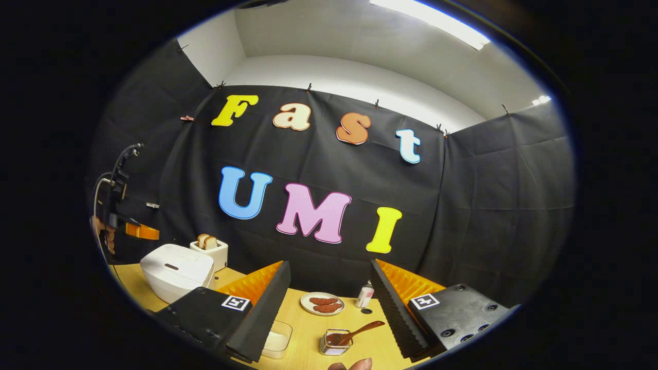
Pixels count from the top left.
Question: Could you tell me how far apart the spot at 368,293 and the spot at 327,311 really are? A rough figure will do. Answer in a sentence.
Answer: I get 20 centimeters.

Question: Which has the lower depth value, the spot at 296,220 or the spot at 327,311? Answer in a sentence.
Answer: The spot at 327,311 is the nearer one.

Question: How much distance lies between the spot at 296,220 and the spot at 330,149, point to point? A rough figure will do. Answer in a sentence.
Answer: It's about 50 centimeters.

Question: Let me know the depth of the spot at 210,253. A rough figure will do. Answer in a sentence.
Answer: That's 54 centimeters.

